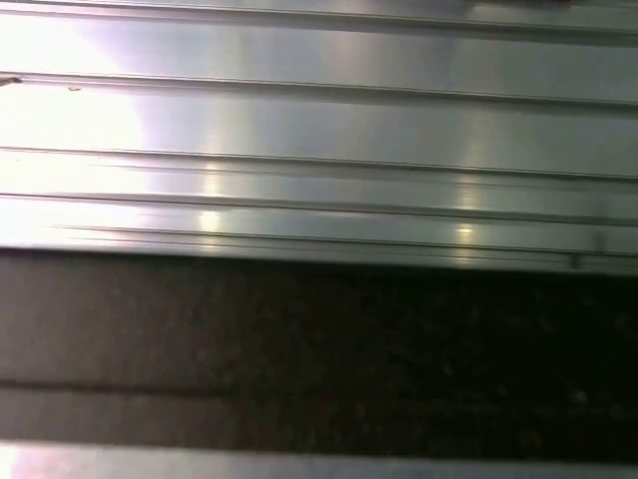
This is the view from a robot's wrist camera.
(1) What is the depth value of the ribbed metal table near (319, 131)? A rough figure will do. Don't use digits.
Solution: twenty-one centimetres
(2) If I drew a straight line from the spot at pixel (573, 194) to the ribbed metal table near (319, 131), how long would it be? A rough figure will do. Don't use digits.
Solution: fifteen centimetres
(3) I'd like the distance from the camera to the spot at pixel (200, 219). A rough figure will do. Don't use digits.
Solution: twenty-two centimetres
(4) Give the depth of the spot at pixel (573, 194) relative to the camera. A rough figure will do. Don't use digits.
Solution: twenty-two centimetres
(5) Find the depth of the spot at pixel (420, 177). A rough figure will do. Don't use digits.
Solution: twenty-two centimetres
